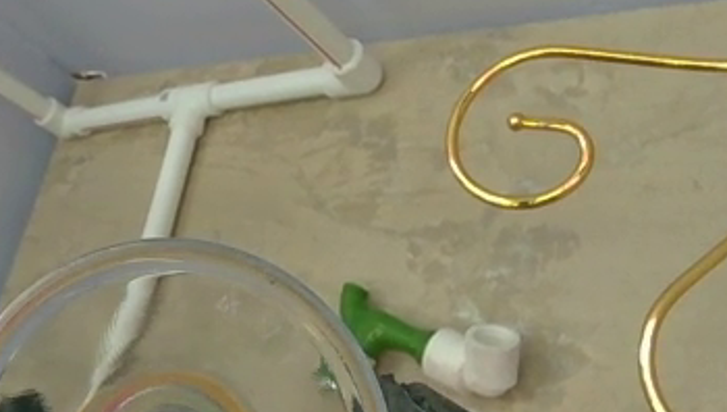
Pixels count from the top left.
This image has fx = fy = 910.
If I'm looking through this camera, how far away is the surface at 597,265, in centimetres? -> Somewhere near 64 centimetres.
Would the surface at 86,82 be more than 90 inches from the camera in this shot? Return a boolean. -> false
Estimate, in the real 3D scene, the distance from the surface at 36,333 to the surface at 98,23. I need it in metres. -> Straight line: 0.83 metres.
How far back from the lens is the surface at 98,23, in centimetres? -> 91 centimetres or so.
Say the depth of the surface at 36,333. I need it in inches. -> 5 inches from the camera.
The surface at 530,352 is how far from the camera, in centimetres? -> Somewhere near 63 centimetres.
